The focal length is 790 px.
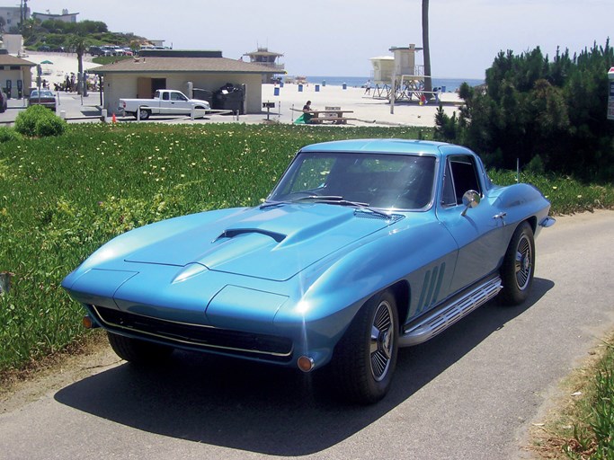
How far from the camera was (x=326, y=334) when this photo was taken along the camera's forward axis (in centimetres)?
410

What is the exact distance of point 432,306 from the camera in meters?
5.34

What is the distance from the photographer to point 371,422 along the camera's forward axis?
173 inches

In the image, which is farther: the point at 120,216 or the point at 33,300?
the point at 120,216

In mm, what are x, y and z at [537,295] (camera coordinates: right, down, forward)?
(2156, 611, 7355)

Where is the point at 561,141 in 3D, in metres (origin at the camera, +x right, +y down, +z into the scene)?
(4.92, -1.71, 15.20)

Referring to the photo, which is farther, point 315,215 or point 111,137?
point 111,137

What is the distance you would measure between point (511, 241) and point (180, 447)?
3756 mm

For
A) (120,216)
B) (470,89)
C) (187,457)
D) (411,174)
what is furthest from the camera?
(470,89)

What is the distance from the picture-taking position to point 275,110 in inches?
1962

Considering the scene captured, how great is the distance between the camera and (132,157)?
15.1 meters

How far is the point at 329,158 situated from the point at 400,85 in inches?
2246

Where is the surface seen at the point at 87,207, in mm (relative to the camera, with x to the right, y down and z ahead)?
(-2591, -271, 9273)

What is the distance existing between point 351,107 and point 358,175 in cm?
4756

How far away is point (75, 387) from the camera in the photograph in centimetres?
493

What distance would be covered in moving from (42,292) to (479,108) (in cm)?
1165

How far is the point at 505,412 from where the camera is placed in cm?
458

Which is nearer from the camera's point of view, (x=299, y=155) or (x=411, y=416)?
(x=411, y=416)

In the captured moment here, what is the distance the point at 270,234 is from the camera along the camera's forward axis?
16.0 feet

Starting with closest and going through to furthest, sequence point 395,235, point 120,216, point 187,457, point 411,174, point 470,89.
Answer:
point 187,457
point 395,235
point 411,174
point 120,216
point 470,89

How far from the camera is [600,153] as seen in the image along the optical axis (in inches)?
587

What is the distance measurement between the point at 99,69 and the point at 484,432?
4381cm

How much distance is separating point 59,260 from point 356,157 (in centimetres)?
269
